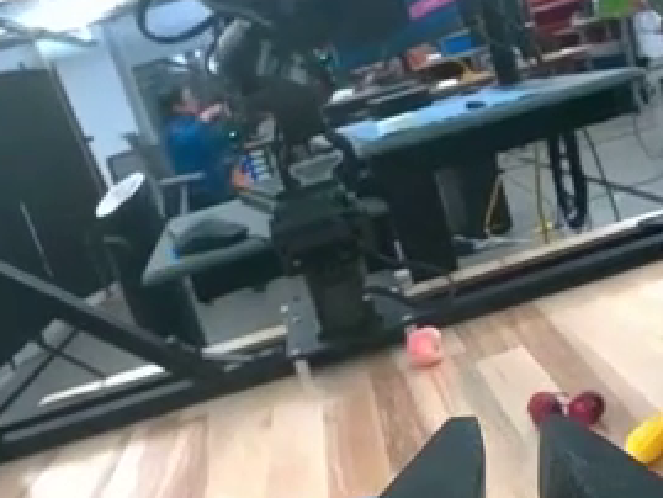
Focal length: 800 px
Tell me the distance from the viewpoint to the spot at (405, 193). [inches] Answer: 46.0
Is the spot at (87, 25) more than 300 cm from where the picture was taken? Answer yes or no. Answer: yes
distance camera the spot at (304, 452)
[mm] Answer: 587
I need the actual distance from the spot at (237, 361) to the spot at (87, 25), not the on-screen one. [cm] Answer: 415.3
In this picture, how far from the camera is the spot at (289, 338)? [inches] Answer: 30.7
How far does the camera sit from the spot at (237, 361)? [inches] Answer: 30.3
